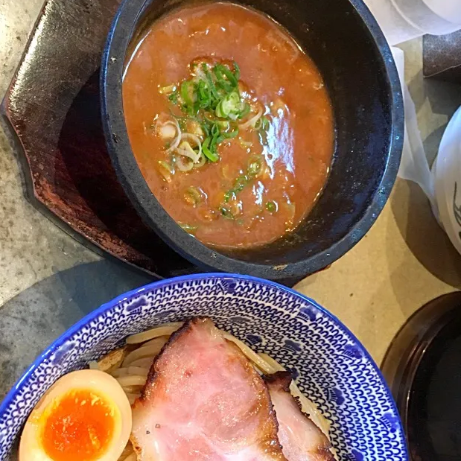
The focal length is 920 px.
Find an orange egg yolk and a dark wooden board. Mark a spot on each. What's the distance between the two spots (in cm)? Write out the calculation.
Orange egg yolk: at (79, 427), depth ≈ 38.3 cm
Dark wooden board: at (75, 119), depth ≈ 44.0 cm
Difference across the image ≈ 13.9 cm
Depth difference = 44.0 - 38.3 = 5.7 cm
Total distance = √(difference across the image² + depth difference²) = √(13.9² + 5.7²) = 15.0 cm
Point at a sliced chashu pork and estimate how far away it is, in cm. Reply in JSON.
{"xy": [219, 450], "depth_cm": 41.0}
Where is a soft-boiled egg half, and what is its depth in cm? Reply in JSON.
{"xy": [74, 436], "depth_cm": 38.2}
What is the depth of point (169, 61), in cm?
43.0
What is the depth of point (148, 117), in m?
0.424
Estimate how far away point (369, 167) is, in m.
0.438
